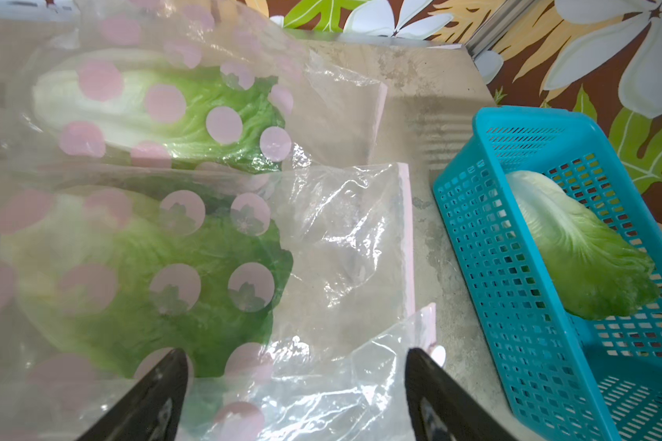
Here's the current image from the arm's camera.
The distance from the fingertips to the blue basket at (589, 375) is 270 millimetres.
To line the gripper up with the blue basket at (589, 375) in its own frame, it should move 232 millimetres right and 116 millimetres down.
